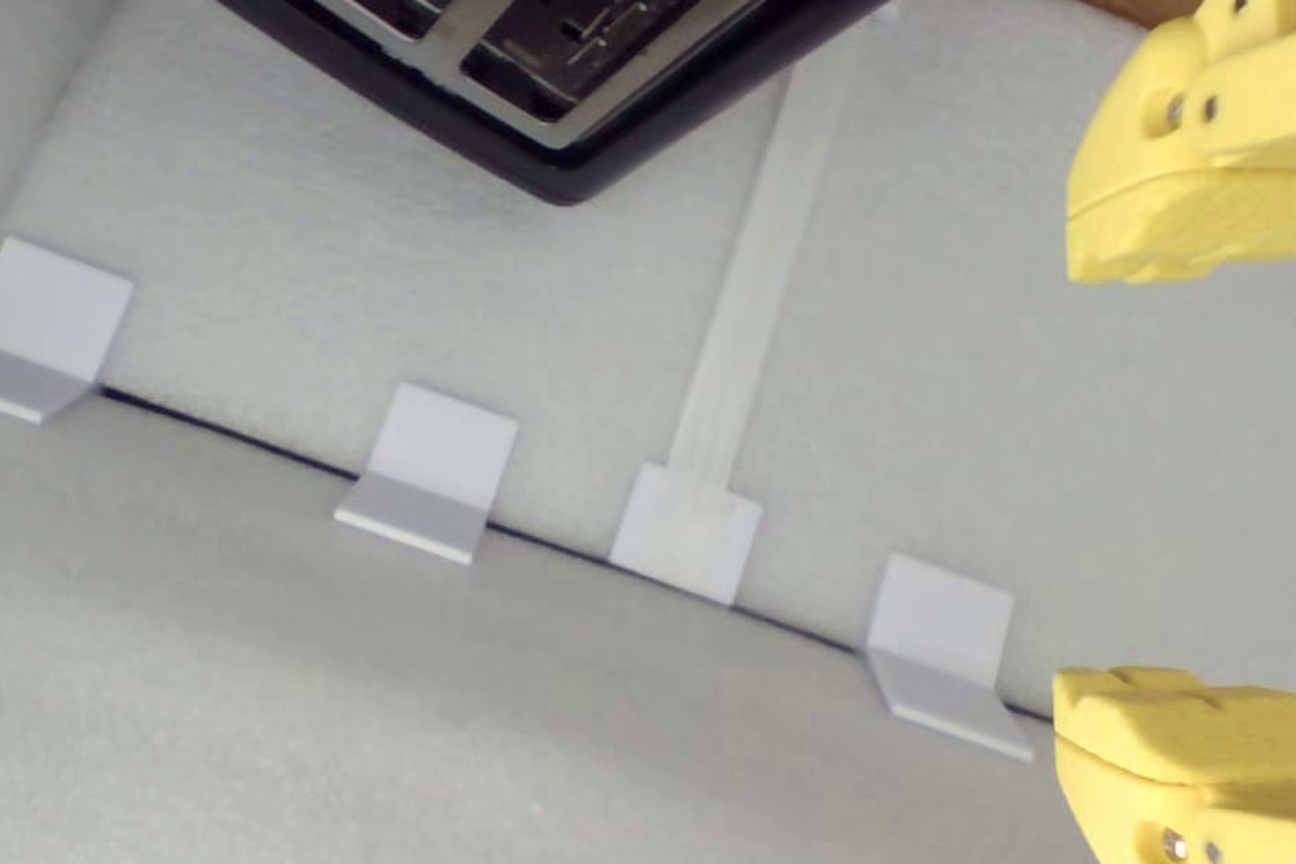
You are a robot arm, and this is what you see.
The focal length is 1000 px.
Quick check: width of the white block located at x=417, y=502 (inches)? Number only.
3.0
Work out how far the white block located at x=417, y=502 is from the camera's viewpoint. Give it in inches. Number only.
22.1
